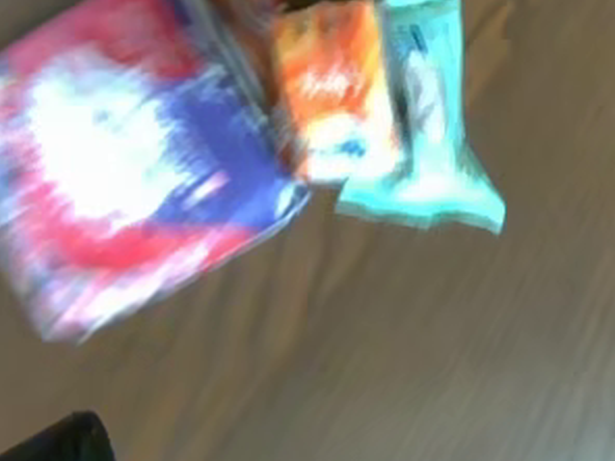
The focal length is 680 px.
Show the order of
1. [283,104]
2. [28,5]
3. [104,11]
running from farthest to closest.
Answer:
[28,5] > [104,11] > [283,104]

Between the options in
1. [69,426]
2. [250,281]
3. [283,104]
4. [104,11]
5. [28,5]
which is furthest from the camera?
[28,5]

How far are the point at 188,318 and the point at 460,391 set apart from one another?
0.146 meters

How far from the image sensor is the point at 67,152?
0.325 metres

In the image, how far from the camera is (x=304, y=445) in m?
0.353

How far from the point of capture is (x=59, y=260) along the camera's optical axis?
0.327 m

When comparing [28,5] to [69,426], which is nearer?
[69,426]

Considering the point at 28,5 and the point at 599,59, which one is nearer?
the point at 599,59

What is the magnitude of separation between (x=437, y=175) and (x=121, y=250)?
14.7cm

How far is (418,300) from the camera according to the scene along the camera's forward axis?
0.349 metres

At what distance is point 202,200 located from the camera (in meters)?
0.318

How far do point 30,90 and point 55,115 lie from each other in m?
0.019

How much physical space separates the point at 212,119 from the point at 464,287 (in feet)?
0.492

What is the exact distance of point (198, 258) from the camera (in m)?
0.324

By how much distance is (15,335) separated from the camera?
385 mm

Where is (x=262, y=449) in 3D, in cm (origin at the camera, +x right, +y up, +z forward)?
(-2.1, -11.2, 35.7)

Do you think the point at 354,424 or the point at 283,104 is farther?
the point at 354,424

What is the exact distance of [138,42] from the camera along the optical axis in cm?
32.7

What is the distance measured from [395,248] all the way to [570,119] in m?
0.117

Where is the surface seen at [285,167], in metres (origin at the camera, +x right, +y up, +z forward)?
(-0.009, 0.030, 0.320)

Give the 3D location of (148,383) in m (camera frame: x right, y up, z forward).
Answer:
(-0.079, -0.078, 0.370)

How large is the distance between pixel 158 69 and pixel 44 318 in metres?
0.124

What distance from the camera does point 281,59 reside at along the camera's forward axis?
0.307 m
